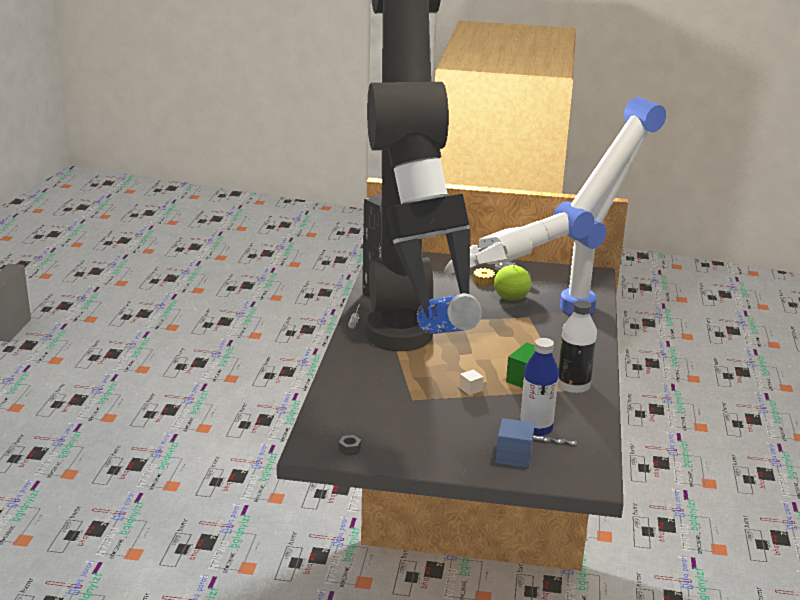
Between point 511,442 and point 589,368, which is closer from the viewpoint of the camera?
point 511,442

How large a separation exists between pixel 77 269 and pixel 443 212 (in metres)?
2.967

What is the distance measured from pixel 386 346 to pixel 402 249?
0.502 metres

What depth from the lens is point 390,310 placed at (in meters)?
2.161

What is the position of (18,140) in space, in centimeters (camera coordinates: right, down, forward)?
(-163.3, -68.3, 496.0)

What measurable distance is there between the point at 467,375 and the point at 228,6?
318.1cm

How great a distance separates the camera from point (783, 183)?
441.1 centimetres

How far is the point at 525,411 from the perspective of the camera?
192.0 cm

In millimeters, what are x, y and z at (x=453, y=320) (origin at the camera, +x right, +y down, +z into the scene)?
(76, 29, 1653)

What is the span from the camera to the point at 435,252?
8.472 feet

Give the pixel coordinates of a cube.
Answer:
(515,442)

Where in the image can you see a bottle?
(540, 388)

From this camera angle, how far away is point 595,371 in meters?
2.125

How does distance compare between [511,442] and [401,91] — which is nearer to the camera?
[401,91]

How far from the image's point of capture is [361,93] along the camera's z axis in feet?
15.692

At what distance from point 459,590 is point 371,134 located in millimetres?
1478

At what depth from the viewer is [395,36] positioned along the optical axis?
180.8 centimetres

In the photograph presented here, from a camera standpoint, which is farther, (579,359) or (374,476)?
(579,359)

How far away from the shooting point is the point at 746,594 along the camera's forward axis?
285.0 centimetres
